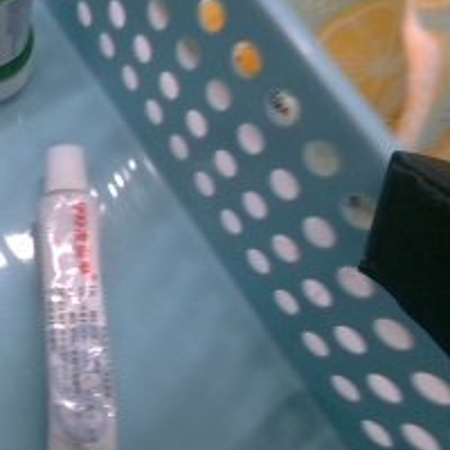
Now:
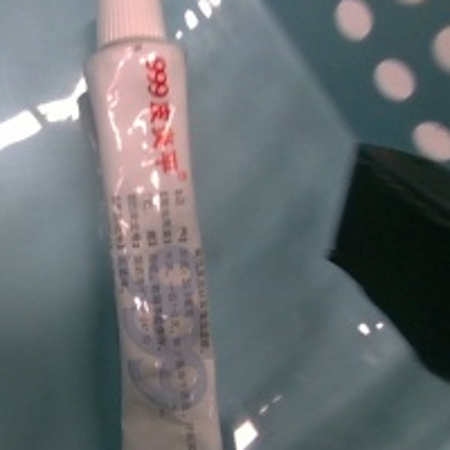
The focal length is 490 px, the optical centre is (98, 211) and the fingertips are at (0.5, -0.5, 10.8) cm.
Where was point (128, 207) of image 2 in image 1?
[57, 297]
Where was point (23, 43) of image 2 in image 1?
out of view
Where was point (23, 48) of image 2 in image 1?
out of view
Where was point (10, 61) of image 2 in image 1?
out of view
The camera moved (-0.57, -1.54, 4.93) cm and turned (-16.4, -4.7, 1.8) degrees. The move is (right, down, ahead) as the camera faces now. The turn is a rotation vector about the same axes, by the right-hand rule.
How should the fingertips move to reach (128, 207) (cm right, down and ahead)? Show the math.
Match in image 1: (57, 297)
Lens distortion: small
Without the rotation = (57, 297) rotated by (16.4, 4.7, -1.8) degrees = (98, 156)
Parallax in y = 156 - 207 = -51 px
Pixels from centre = 156 - 211 = -55 px
Depth = (focal length × move down - pixels from centre × move ahead) / parallax = (490 × (-1.54) - (-55) × 4.93) / (-51) = (-754.6 - (-271.15)) / (-51) = -483.45 / (-51) = 9.5 cm
Right of the camera = (x - centre x) × depth / focal length = (128 - 98) × 9.5 / 490 = 0.6 cm
Down from the camera = (y - centre y) × depth / focal length = (207 - 211) × 9.5 / 490 = -0.1 cm
From the fingertips = (right, down, depth) - fingertips = (0.6, -0.1, 9.5) - (0.5, -0.5, 10.8) = (0.1, 0.4, -1.3) cm
Would the fingertips close on that exact spot? yes
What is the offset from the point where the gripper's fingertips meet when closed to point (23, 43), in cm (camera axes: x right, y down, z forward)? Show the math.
Match in image 1: out of view, so can't triangulate
Depth ≈ 11.5 cm
Right of the camera = (x - centre x) × depth / focal length = (23 - 98) × 11.5 / 490 = -1.8 cm
Down from the camera = (y - centre y) × depth / focal length = (43 - 211) × 11.5 / 490 = -3.9 cm
From the fingertips = (right, down, depth) - fingertips = (-1.8, -3.9, 11.5) - (0.5, -0.5, 10.8) = (-2.3, -3.4, 0.7) cm
Would the fingertips close on that exact spot? no
